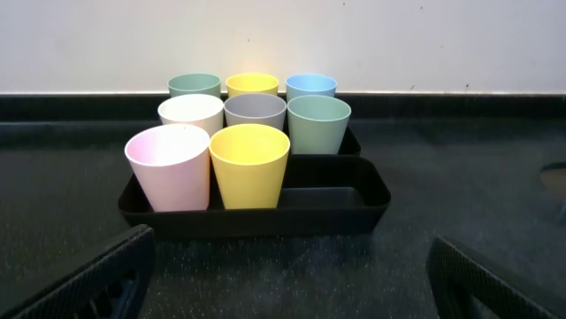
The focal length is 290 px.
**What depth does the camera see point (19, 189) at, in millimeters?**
Around 346 mm.

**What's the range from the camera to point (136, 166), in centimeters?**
Depth: 24.2 cm.

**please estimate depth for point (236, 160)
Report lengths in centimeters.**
Estimated at 30.0 cm.

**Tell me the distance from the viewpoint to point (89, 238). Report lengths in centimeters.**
The depth is 28.4 cm.

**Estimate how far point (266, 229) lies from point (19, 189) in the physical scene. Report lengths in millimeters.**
That's roughly 312 mm.

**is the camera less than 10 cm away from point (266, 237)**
nope

